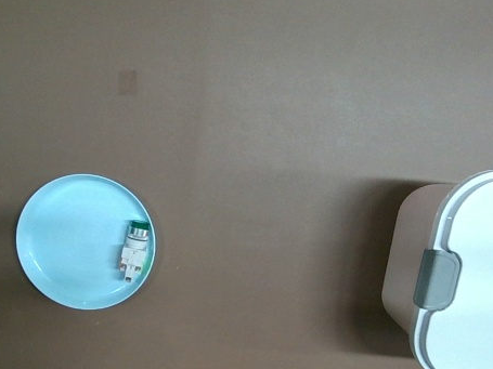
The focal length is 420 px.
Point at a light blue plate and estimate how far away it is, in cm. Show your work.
Location: (73, 223)
Edge pixels: (16, 241), (155, 241)
Apparent size = 155 - 16 = 139 px
Physical size ≈ 18.7 cm
Depth = focal length * physical size / apparent size = 420 * 18.7 / 139 = 56.5 cm
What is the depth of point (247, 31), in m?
0.526
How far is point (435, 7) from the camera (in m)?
0.525
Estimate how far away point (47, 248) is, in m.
0.572
